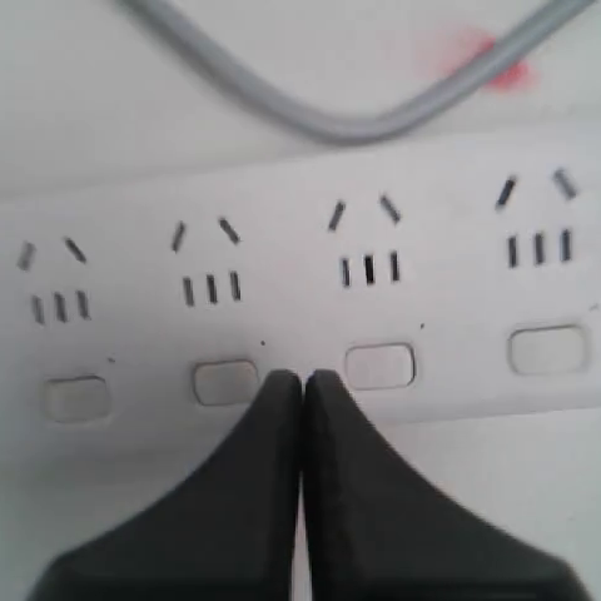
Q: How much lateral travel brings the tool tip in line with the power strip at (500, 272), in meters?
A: It comes to 0.053 meters to the right.
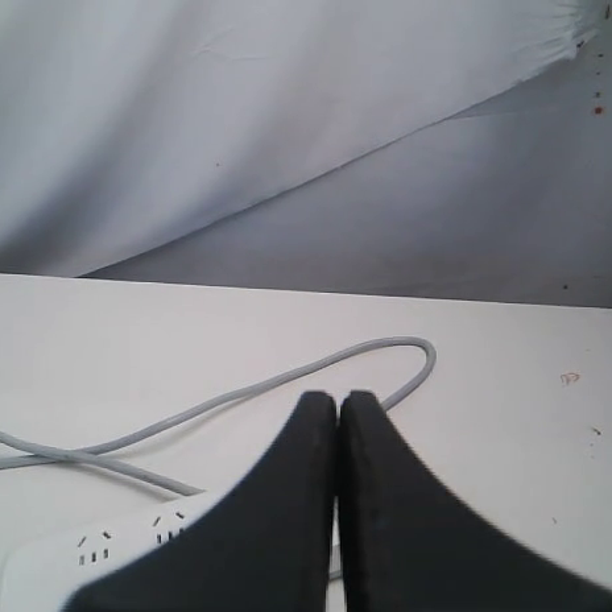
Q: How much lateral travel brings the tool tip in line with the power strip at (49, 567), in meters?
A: It comes to 0.151 meters to the left.
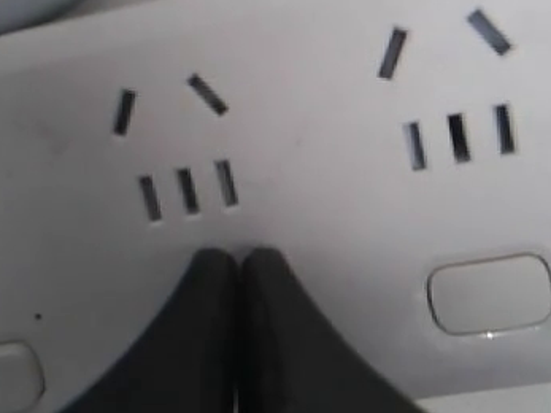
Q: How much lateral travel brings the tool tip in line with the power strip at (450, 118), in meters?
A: It comes to 0.029 meters to the right.
